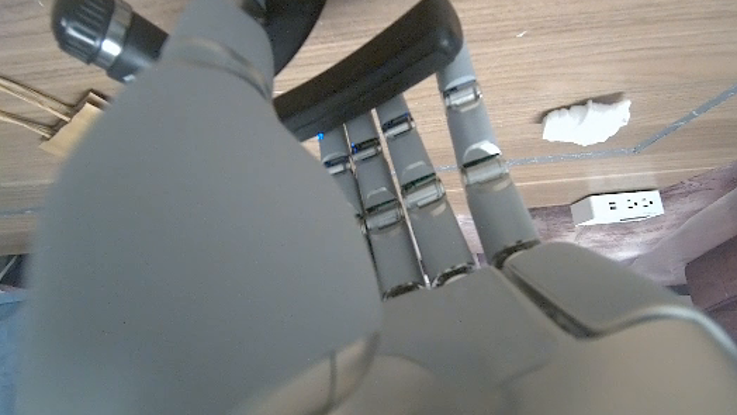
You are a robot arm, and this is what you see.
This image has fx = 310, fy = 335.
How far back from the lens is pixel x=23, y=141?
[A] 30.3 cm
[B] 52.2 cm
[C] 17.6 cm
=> [A]
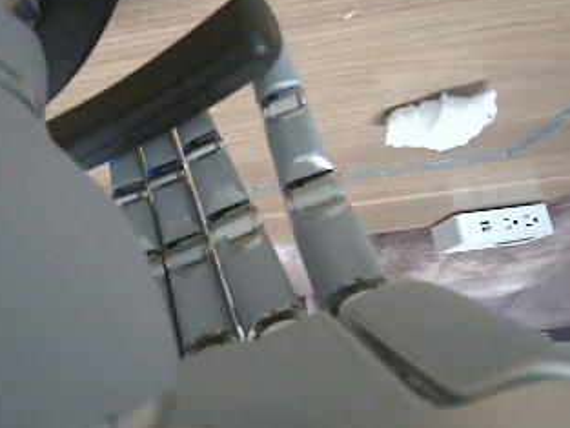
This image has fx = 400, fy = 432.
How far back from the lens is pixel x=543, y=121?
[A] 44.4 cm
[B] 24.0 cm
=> [A]
